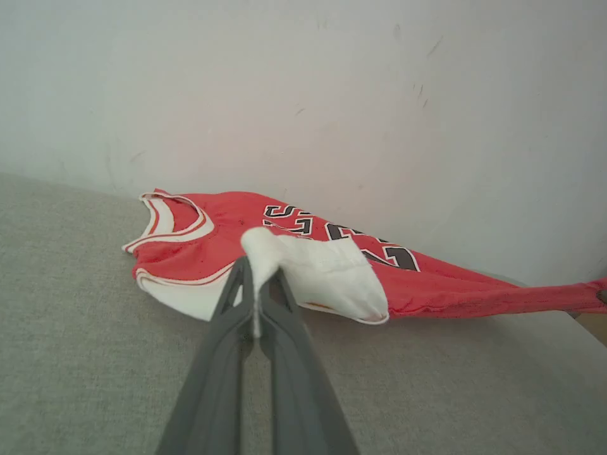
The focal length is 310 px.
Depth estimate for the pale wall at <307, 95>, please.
The pale wall at <307, 95> sits about 17 inches away.
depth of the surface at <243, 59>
Somewhere near 15 inches.
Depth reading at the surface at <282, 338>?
That's 3 inches.
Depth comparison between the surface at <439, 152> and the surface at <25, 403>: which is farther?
Looks like the surface at <439, 152>.
